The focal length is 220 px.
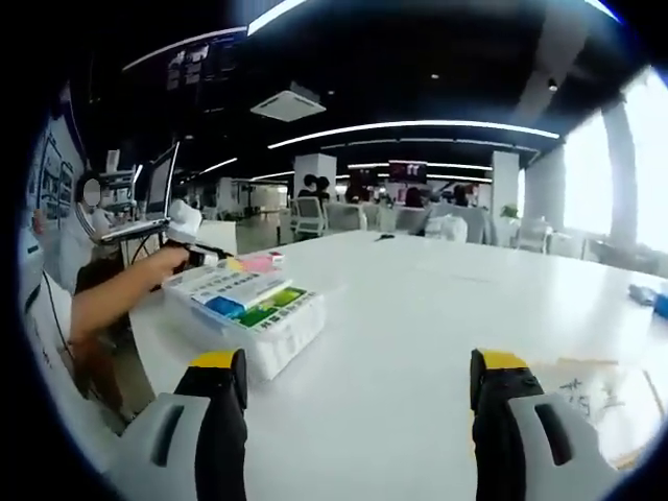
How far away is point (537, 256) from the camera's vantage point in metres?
0.790

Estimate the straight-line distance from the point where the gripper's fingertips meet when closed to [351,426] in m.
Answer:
0.087

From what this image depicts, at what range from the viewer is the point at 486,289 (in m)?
0.433

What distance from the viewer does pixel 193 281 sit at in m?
0.265

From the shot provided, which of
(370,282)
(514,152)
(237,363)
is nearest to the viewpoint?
(237,363)

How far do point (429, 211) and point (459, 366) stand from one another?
1583 millimetres

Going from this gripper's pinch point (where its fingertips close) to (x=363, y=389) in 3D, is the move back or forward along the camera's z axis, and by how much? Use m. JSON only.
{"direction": "forward", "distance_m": 0.057}

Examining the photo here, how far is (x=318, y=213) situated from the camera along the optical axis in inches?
117.66

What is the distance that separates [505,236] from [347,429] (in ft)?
11.884

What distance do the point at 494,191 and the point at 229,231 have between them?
5.756 m

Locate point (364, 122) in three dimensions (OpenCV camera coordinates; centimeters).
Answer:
(13.5, -265.6, 389.8)

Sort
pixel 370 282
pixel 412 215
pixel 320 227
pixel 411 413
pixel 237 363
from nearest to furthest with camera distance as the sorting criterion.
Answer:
pixel 237 363, pixel 411 413, pixel 370 282, pixel 412 215, pixel 320 227

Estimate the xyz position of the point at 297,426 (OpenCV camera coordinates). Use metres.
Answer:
(-0.049, 0.140, 0.136)

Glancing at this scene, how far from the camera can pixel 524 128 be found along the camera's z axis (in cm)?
287.4

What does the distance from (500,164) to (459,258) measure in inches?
222.93

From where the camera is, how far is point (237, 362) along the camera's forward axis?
0.085m

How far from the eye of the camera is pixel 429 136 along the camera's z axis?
185.31 inches

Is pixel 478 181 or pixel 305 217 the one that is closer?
pixel 305 217

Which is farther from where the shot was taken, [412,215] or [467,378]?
[412,215]

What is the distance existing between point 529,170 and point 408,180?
3924mm

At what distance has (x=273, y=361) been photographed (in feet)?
0.612

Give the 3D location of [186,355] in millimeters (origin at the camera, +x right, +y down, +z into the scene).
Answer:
(-209, 123, 189)

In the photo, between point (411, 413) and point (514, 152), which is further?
point (514, 152)

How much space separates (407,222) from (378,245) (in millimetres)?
1896

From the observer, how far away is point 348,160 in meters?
5.845

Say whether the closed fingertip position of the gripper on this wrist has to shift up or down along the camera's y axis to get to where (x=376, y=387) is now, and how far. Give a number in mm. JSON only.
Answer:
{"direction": "down", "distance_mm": 74}

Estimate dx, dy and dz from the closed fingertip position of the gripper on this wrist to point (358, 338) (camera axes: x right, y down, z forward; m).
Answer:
(-0.011, 0.053, 0.145)
